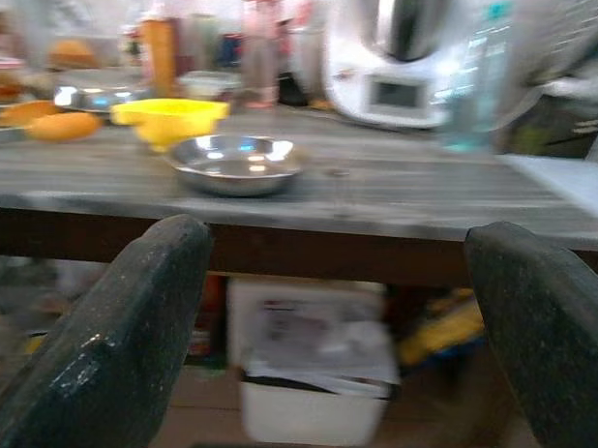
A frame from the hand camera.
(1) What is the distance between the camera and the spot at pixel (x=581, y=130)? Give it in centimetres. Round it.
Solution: 83 cm.
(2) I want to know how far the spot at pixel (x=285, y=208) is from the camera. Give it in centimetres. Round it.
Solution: Maybe 41 cm.
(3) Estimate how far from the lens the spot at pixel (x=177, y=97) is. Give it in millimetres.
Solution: Estimated at 763 mm.
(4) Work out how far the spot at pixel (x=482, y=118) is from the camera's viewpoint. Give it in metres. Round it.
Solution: Close to 0.67 m.
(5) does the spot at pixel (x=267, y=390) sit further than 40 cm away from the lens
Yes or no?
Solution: yes
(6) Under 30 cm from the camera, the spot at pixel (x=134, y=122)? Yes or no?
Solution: no
